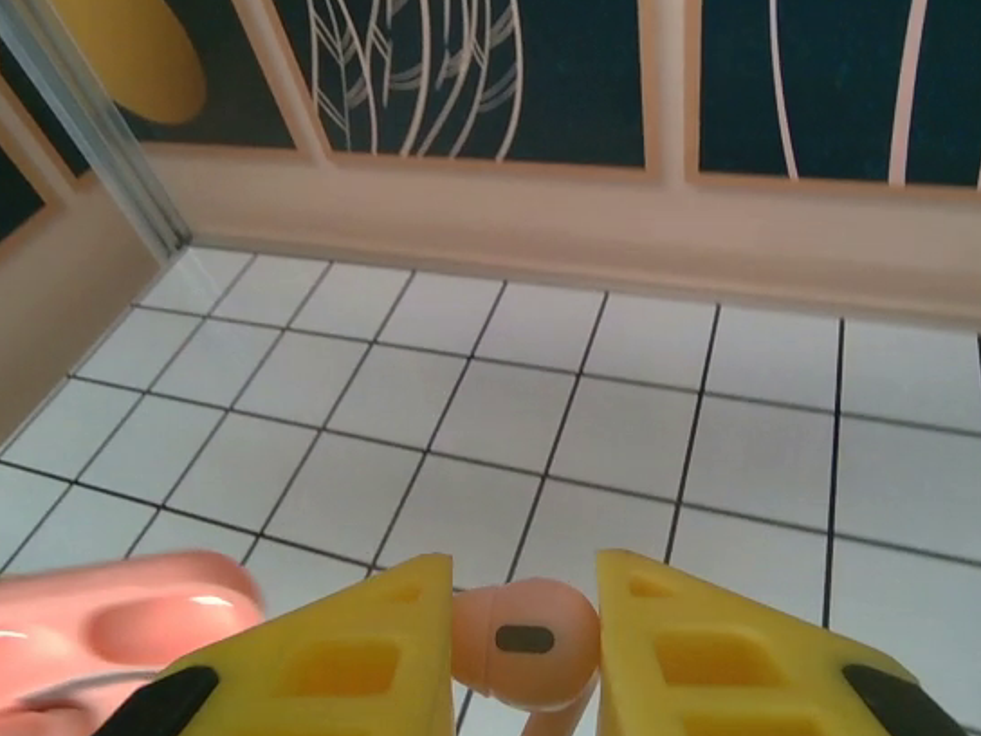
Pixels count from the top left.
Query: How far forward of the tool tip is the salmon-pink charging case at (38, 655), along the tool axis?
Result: 1.4 cm.
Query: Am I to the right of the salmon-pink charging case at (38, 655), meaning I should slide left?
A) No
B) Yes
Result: B) Yes
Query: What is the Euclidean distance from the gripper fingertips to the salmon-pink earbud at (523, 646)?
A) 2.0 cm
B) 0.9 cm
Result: B) 0.9 cm
